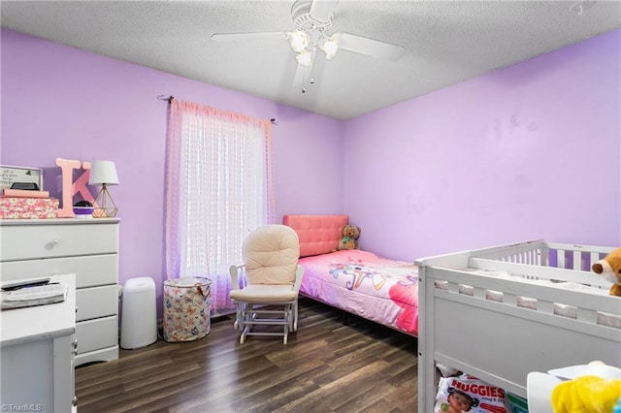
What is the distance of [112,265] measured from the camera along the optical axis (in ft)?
7.28

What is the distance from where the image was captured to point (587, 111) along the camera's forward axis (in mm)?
2240

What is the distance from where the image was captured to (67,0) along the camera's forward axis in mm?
1877

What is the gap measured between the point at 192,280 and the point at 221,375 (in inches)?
39.5

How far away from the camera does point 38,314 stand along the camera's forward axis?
101cm

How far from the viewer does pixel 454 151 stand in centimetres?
309

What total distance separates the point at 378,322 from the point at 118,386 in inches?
77.4

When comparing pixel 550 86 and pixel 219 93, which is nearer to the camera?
pixel 550 86

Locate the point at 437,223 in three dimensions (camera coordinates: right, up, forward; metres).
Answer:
(1.43, -0.19, 3.25)

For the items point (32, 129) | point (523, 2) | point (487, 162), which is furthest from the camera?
point (487, 162)

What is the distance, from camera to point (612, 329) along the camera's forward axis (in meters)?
0.97

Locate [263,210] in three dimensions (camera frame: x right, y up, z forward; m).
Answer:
(-0.57, -0.05, 3.46)

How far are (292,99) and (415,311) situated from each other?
273 centimetres

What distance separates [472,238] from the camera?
2951 mm

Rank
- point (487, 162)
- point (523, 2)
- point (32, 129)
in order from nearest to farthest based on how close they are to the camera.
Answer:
point (523, 2) < point (32, 129) < point (487, 162)

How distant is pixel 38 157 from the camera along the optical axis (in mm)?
2307

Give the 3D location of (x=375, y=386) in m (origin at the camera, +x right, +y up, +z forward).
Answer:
(0.43, -1.21, 1.93)

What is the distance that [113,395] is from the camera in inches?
70.9

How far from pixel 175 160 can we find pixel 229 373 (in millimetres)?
2017

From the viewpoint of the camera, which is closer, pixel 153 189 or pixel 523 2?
pixel 523 2

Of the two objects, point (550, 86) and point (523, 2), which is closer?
point (523, 2)

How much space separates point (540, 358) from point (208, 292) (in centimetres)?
245

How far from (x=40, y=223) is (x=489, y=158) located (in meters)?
3.74
